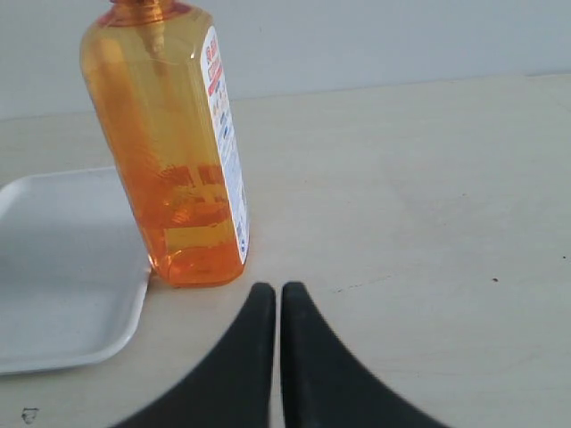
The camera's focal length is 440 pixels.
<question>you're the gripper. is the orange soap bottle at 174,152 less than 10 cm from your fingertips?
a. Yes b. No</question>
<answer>b</answer>
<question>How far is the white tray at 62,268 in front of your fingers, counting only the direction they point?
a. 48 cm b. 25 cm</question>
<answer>b</answer>
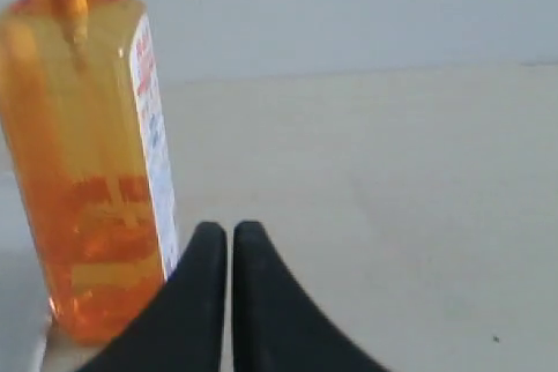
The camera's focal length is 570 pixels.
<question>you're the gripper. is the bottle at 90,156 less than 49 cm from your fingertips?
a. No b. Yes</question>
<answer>b</answer>
